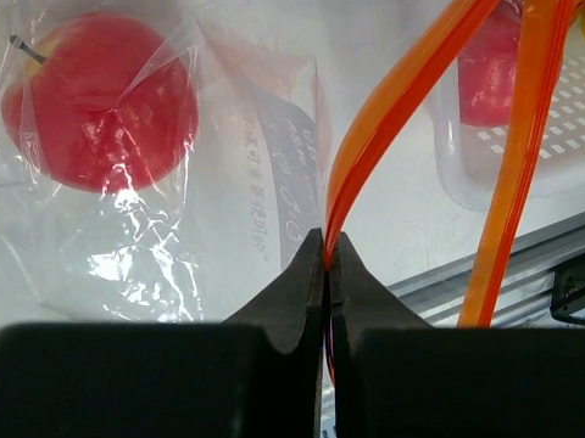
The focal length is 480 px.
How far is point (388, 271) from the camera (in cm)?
39.1
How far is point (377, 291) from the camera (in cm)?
9.5
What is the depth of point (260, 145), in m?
0.302
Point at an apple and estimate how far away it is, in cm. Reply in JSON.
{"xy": [109, 132], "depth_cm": 20.5}
